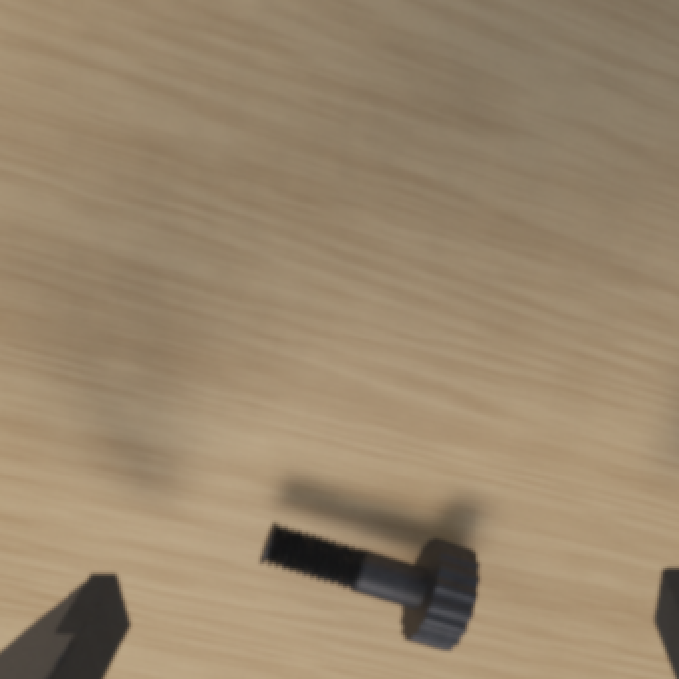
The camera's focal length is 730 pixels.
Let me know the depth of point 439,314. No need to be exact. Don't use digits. fifteen centimetres
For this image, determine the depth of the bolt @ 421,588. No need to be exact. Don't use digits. sixteen centimetres
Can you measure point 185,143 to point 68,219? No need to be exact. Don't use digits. three centimetres
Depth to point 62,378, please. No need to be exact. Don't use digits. sixteen centimetres
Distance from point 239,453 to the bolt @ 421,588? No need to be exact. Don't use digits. five centimetres
